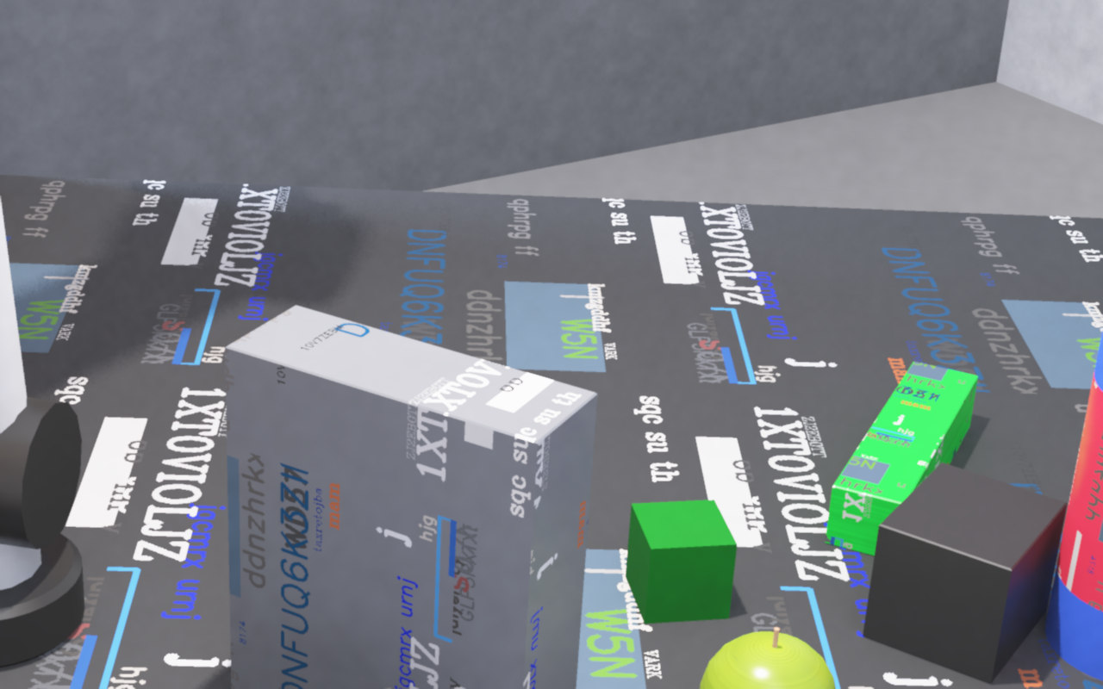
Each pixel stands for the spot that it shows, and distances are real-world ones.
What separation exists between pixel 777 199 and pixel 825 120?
0.50 m

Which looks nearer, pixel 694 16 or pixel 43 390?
pixel 43 390

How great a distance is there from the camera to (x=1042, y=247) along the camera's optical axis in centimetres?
158.3

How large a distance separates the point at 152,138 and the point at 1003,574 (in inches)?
99.95

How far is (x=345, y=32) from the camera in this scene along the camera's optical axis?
3.47 metres

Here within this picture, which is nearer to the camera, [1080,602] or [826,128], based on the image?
[1080,602]

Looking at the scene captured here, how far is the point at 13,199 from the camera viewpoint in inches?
61.24

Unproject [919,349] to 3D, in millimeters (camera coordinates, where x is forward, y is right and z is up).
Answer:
(1399, 260, -3)

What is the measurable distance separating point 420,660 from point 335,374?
0.14 m

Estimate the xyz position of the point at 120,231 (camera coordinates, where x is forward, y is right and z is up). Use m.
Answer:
(1.510, -0.328, 0.086)

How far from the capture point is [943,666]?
41.20 inches

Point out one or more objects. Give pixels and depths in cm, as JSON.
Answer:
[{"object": "box", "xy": [900, 452], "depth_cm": 117.6}]

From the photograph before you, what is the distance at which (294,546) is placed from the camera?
925mm

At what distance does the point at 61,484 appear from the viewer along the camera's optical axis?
1005 mm

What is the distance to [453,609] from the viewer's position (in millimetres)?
891

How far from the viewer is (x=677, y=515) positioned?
42.51 inches

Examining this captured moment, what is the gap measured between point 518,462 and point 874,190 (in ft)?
10.09

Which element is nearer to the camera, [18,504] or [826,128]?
[18,504]
